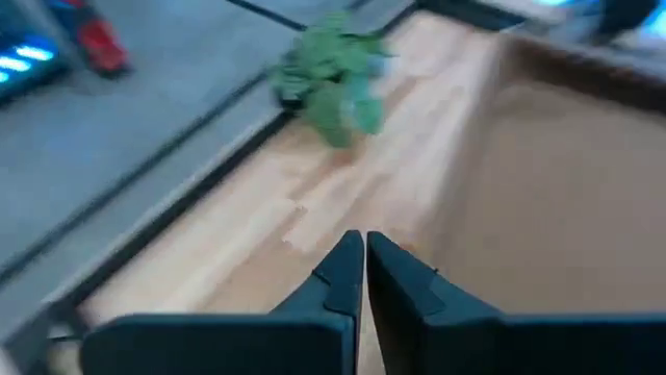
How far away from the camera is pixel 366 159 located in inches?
21.15

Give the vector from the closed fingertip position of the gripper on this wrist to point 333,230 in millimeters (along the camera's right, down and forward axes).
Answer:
(-13, 37, 361)

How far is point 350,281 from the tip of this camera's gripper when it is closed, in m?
0.040

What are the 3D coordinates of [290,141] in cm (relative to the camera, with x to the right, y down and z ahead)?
(-7.5, -8.2, 56.5)

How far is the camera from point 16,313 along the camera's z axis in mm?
425

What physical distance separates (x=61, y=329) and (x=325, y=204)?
362 mm

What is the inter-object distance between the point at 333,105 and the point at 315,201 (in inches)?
6.02

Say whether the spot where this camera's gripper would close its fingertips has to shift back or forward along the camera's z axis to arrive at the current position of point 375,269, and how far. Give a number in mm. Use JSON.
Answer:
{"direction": "back", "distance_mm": 22}

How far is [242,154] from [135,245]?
203 millimetres

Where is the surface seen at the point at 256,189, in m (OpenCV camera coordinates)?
(-0.121, -0.002, 0.515)

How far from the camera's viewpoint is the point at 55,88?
76.35 inches

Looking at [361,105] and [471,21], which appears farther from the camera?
[471,21]

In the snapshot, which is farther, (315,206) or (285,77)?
(285,77)

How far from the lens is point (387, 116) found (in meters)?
0.588

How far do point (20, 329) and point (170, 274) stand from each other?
0.180m

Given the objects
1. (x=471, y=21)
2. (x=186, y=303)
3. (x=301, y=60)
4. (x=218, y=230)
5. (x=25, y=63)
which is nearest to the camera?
(x=186, y=303)

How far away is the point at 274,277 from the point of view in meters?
0.437

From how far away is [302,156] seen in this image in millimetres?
545

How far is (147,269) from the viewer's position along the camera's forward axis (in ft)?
1.478

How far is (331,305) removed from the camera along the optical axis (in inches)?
2.40

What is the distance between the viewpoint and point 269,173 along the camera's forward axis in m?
0.530

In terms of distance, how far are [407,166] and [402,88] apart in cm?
18.1

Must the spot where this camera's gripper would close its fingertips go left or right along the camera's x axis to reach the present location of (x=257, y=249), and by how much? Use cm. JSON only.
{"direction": "left", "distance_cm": 11.7}

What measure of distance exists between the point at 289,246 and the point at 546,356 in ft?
1.434

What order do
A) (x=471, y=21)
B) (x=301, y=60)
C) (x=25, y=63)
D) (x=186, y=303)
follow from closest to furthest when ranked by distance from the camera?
(x=186, y=303) → (x=301, y=60) → (x=471, y=21) → (x=25, y=63)

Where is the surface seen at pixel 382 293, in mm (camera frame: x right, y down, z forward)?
(11, 25, 82)

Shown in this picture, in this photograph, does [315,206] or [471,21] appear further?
[471,21]
